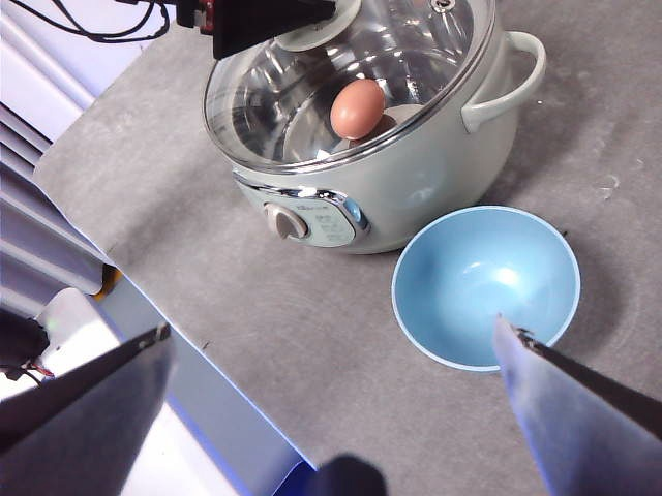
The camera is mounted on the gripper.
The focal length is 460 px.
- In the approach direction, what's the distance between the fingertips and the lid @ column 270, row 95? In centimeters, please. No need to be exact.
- About 36 centimeters
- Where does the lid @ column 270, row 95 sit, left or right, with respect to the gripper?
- Left
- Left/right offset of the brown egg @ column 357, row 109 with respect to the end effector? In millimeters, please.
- Right 16 millimeters
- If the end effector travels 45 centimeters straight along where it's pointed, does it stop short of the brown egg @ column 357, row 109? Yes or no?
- No
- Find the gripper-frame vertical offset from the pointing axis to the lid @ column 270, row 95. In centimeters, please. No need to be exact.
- Up 5 centimeters
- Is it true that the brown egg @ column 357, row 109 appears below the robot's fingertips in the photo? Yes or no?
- No
